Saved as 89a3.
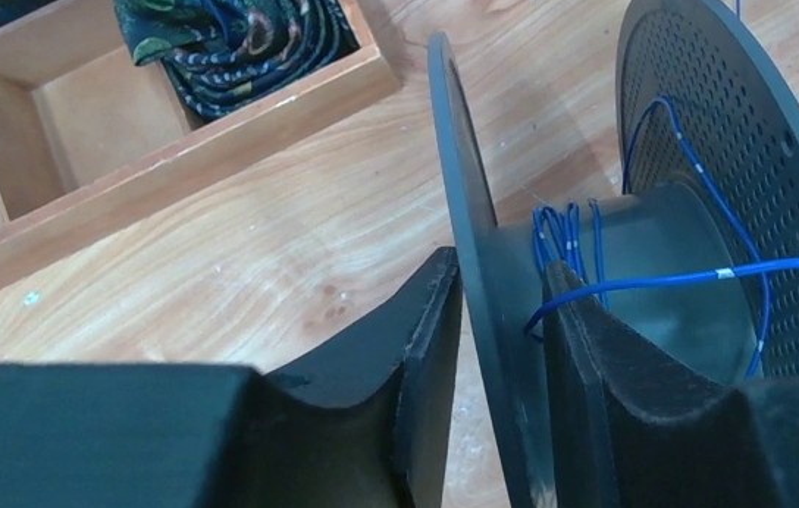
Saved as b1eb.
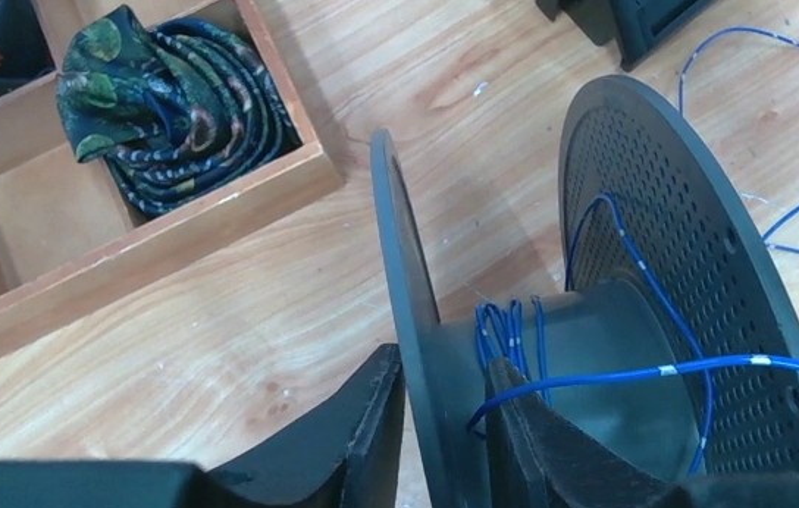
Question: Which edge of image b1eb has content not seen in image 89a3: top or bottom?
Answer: Top

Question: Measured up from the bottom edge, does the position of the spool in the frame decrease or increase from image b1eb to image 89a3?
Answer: Increase

